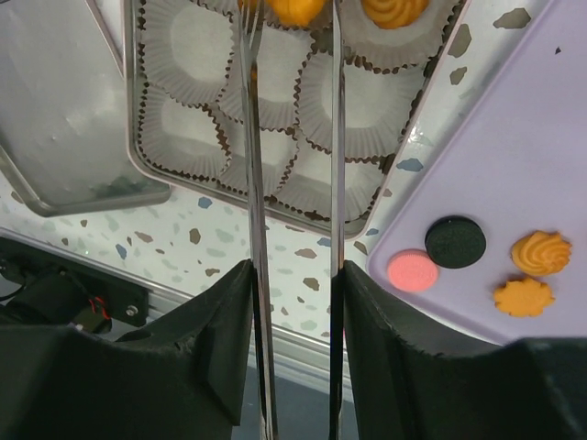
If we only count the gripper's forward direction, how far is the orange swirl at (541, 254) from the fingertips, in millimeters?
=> 79 millimeters
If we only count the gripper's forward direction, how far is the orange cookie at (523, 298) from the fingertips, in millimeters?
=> 65 millimeters
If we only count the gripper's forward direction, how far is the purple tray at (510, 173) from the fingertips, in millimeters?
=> 114 millimeters
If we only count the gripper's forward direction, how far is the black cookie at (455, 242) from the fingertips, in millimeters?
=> 94 millimeters
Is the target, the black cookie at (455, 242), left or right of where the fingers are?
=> Right
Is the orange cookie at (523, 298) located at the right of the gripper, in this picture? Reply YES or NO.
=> YES
